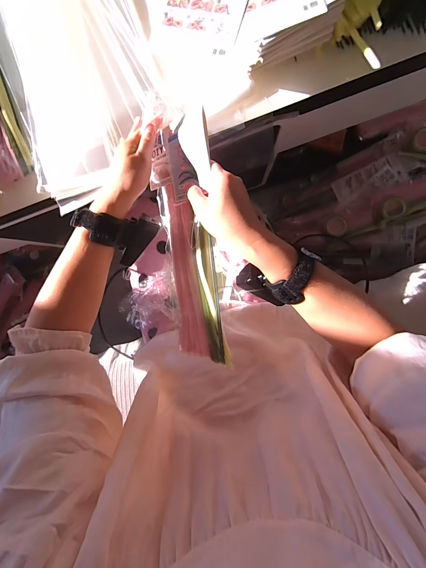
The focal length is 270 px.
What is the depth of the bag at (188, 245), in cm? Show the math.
Opposite edges: (166, 128), (211, 359)
Actual span ≈ 31.7 cm
Span in pixels = √((211 − 166)² + (359 − 128)²) = 235 px
Depth = focal length × actual span ÷ span in pixels = 270 × 31.7 ÷ 235 = 36.4 cm
